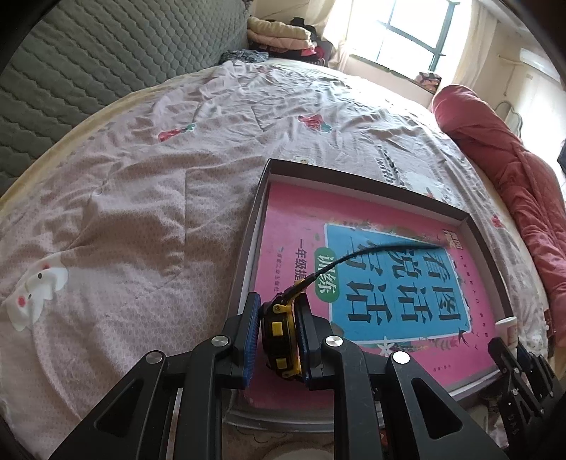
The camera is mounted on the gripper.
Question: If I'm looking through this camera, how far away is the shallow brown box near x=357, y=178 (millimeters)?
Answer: 223 mm.

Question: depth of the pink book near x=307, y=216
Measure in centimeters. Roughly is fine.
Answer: Roughly 21 cm from the viewpoint.

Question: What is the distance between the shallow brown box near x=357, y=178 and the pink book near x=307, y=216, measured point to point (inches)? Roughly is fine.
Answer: Looks like 3 in.

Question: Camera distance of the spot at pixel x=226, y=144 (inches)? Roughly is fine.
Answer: 11 in, roughly.

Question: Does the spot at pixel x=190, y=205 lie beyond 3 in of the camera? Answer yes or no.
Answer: yes

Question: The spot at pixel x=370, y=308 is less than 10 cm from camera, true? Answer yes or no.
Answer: no

